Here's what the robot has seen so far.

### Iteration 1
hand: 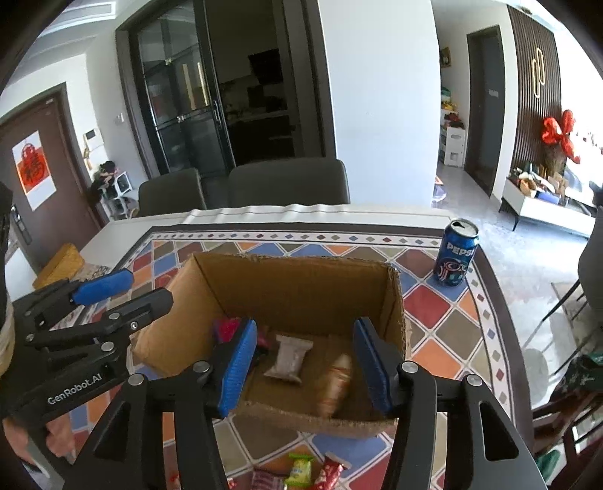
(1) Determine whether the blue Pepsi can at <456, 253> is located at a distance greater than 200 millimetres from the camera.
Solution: Yes
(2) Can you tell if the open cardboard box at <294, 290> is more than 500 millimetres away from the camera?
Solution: No
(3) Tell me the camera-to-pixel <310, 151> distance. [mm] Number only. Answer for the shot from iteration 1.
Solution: 1445

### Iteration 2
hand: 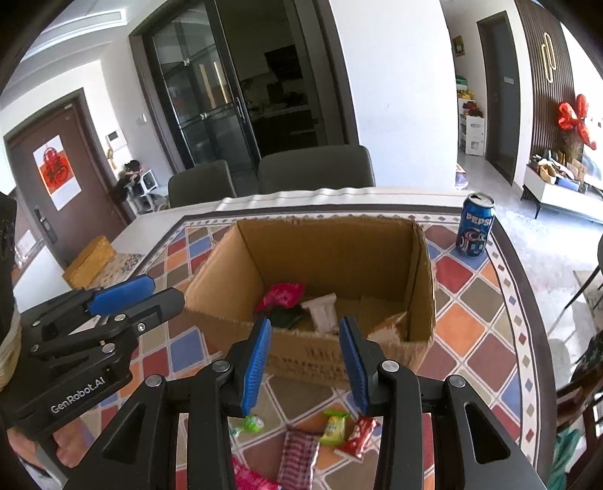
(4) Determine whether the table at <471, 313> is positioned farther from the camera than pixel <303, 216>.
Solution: No
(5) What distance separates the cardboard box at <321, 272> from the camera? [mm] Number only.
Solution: 323
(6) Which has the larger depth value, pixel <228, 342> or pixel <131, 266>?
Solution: pixel <131, 266>
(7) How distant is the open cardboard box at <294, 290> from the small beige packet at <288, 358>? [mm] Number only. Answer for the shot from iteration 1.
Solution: 93

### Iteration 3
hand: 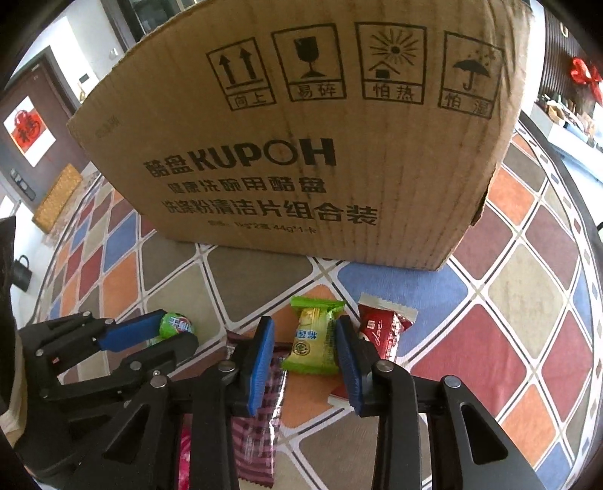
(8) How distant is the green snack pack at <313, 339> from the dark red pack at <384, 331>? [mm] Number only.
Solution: 38
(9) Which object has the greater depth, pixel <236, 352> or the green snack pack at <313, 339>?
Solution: green snack pack at <313, 339>
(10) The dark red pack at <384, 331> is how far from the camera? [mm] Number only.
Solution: 108

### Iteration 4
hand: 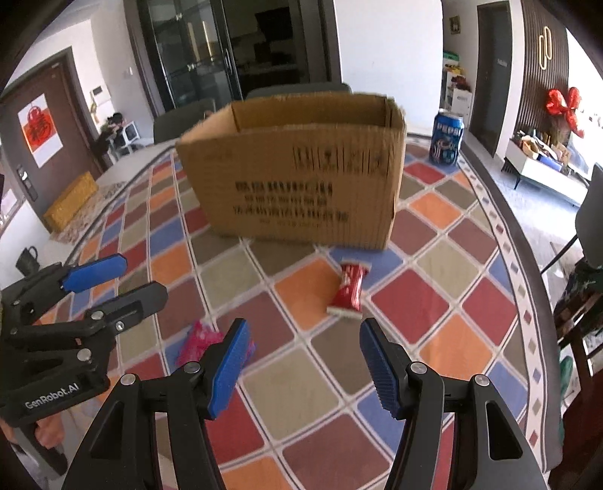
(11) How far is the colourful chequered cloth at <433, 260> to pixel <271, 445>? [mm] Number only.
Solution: 263
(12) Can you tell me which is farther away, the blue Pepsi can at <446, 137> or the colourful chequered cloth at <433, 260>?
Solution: blue Pepsi can
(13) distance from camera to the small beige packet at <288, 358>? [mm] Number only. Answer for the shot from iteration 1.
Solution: 277
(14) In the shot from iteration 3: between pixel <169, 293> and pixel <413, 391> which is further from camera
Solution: pixel <169, 293>

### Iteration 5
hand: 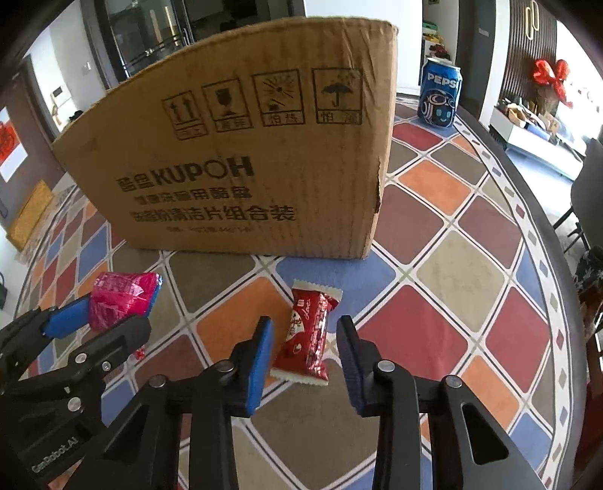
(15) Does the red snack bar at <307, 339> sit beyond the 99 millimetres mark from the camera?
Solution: Yes
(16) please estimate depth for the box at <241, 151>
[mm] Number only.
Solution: 95
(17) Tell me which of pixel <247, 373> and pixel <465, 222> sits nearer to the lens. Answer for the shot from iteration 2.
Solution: pixel <247, 373>
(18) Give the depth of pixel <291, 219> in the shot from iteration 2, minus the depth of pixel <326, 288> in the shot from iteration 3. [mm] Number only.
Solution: 133

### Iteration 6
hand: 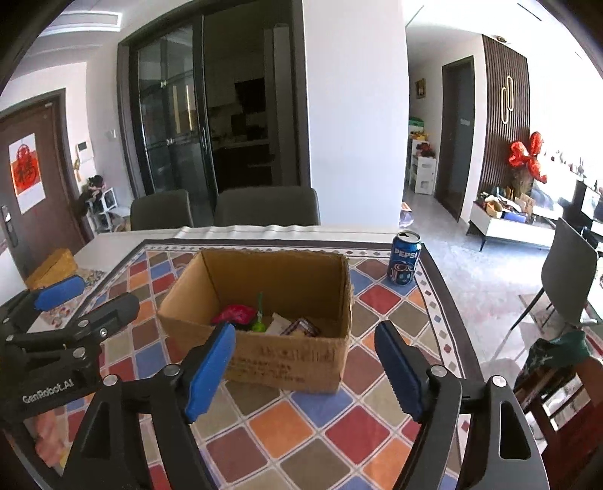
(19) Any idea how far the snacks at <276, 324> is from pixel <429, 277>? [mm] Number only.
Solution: 374
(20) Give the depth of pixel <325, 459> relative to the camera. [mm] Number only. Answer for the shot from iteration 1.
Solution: 186
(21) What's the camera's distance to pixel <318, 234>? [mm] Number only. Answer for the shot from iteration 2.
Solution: 280
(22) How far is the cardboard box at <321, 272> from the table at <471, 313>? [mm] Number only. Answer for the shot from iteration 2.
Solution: 243
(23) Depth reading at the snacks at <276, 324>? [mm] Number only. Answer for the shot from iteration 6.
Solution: 382
